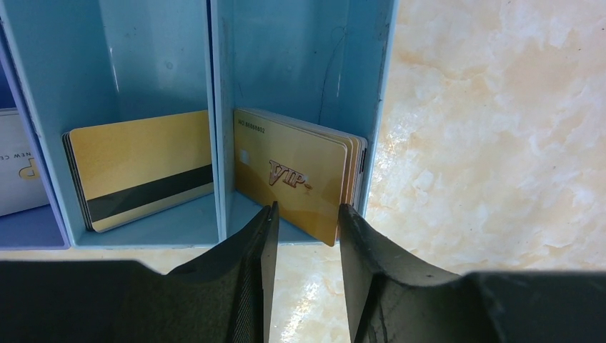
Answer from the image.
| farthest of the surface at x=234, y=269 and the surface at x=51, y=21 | the surface at x=51, y=21 |
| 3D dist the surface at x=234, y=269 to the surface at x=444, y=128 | 19.9 cm |
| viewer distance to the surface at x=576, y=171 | 24.9 cm |
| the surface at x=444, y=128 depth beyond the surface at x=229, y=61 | 5.7 cm |
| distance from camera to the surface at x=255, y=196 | 19.0 cm |
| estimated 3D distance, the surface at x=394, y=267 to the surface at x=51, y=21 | 17.5 cm |
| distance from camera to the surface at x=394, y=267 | 7.4 cm |
